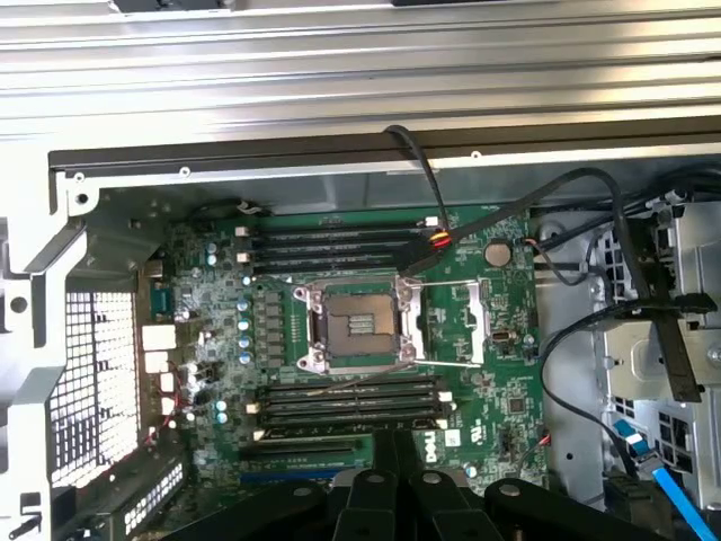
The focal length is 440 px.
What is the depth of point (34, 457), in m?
0.202
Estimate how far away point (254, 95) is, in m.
0.385
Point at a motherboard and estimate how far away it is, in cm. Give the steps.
Position in the image: (311, 348)
Edge pixels: (176, 356), (536, 349)
Span in the image = sqrt((536 - 176)^2 + (356 - 349)^2) = 360 px
Real span: about 28.8 cm
Distance = focal length * real span / span in the image = 440 * 28.8 / 360 = 35.2 cm
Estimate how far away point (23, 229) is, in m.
0.208
